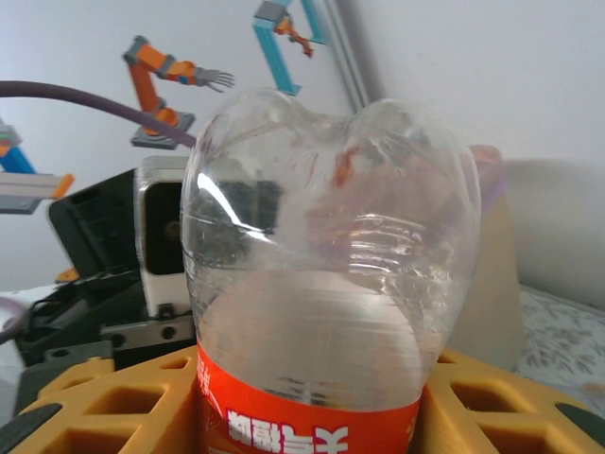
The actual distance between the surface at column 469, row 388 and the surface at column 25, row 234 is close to 30.0 inches.
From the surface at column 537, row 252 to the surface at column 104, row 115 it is 32.0 inches.
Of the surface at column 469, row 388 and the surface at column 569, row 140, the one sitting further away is the surface at column 569, row 140.
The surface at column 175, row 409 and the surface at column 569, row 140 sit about 25.1 inches from each other.
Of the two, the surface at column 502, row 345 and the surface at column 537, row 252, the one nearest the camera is the surface at column 502, row 345.
